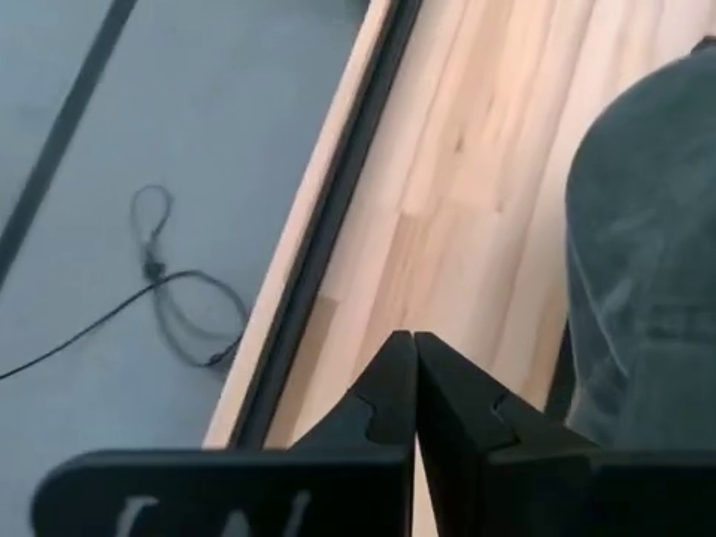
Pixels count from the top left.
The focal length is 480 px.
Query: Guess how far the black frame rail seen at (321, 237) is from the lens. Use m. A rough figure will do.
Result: 0.35
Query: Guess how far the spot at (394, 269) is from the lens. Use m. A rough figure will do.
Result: 0.35
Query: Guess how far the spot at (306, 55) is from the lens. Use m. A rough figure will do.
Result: 1.35
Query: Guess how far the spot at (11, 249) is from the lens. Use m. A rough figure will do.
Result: 1.33
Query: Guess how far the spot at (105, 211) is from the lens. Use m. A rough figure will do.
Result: 1.32
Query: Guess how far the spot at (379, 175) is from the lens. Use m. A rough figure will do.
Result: 0.37
